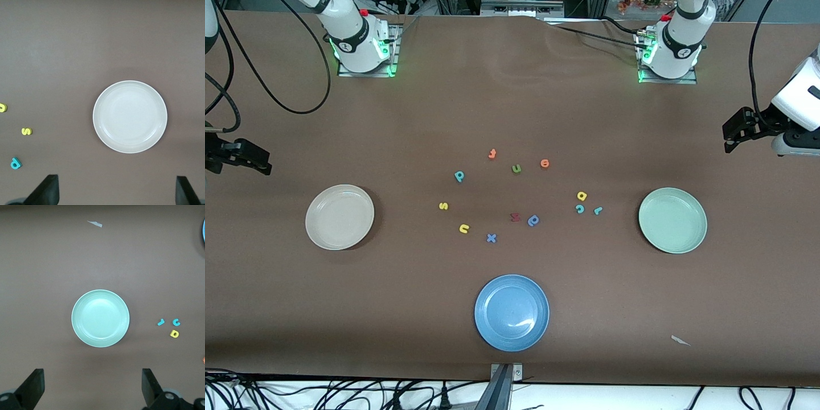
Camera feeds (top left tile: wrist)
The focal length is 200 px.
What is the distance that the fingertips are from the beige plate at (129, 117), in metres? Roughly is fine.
Around 0.39 metres, I'd say.
